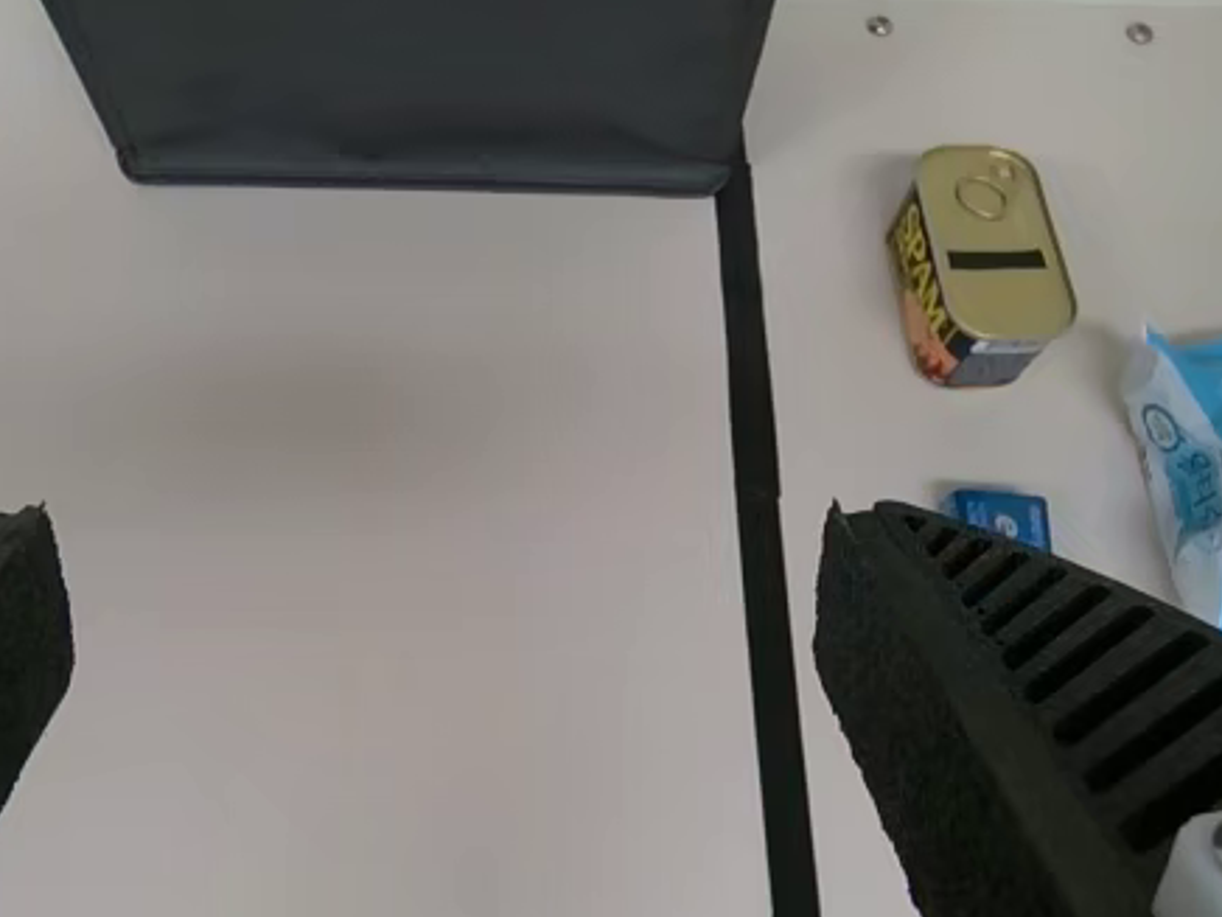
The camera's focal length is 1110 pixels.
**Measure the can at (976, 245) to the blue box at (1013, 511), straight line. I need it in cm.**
11.5

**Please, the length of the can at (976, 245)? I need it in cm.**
11.0

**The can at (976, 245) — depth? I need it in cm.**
47.1

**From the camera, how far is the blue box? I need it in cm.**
45.6

